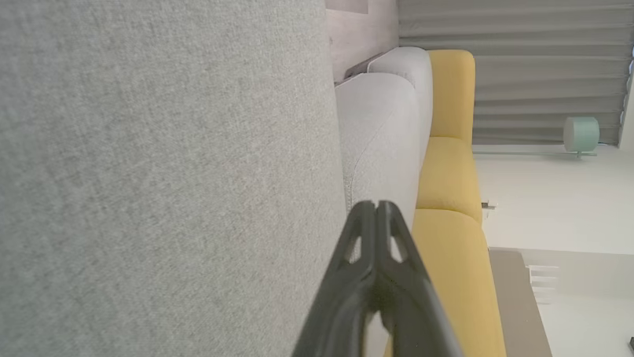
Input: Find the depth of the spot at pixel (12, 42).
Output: roughly 0.11m
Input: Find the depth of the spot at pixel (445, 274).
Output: roughly 1.28m
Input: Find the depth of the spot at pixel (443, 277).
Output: roughly 1.25m
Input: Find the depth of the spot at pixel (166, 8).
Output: roughly 0.15m
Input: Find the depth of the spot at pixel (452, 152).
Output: roughly 2.42m
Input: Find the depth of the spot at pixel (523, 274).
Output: roughly 1.67m
